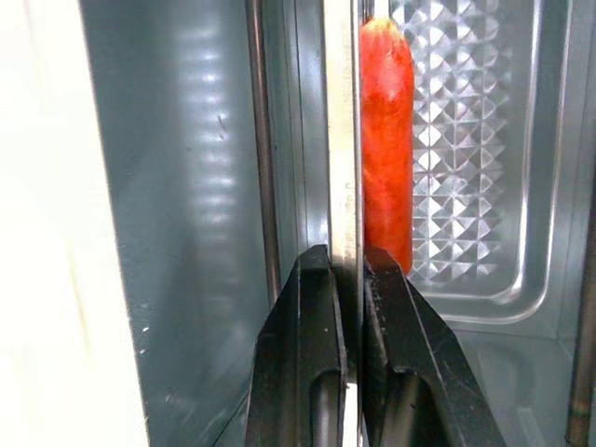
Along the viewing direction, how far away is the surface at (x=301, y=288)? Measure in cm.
Roughly 7.2 centimeters.
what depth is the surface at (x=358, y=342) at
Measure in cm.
The camera is 7.2 centimeters from the surface at (x=358, y=342).
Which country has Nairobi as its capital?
Nairobi is the capital of Kenya.
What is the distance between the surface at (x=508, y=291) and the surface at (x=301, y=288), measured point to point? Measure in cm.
I get 24.4 centimeters.
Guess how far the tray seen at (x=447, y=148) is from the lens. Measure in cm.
The camera is 25.9 centimeters from the tray seen at (x=447, y=148).
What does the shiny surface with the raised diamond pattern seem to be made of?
Shiny metal
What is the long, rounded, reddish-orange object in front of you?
It looks like a sausage.
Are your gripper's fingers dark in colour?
Yes, they're black
